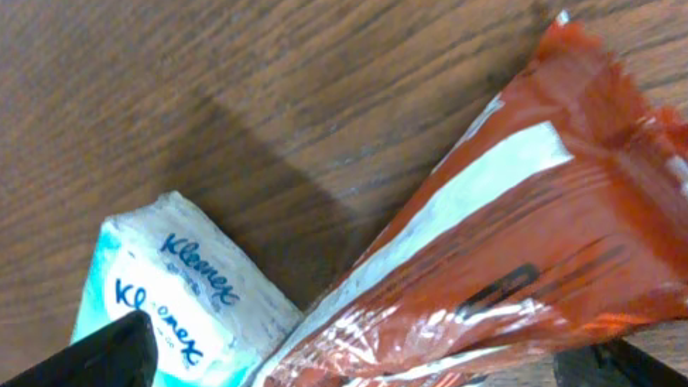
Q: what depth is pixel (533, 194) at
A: Measured from the camera, pixel (533, 194) is 0.067m away.
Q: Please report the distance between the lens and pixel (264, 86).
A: Looking through the camera, pixel (264, 86) is about 0.114m away.
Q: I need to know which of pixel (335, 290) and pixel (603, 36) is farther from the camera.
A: In this photo, of pixel (335, 290) and pixel (603, 36), the more distant one is pixel (335, 290).
